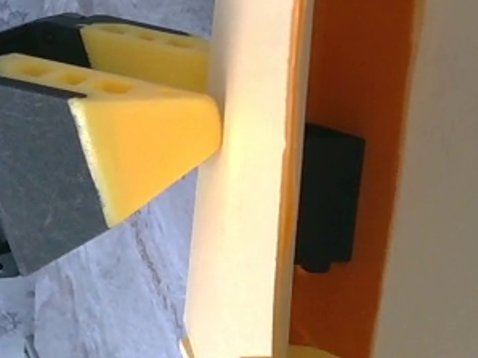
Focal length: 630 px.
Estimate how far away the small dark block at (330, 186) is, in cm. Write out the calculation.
True span ≈ 2.9 cm
Edges: (323, 271), (336, 130)
Span in pixels = sqrt((336 - 323)^2 + (271 - 130)^2) = 142 px
Depth = focal length * true span / span in pixels = 630 * 2.9 / 142 = 12.9 cm
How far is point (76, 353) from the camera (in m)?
0.514
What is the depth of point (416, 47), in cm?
11.1
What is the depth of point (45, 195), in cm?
16.3
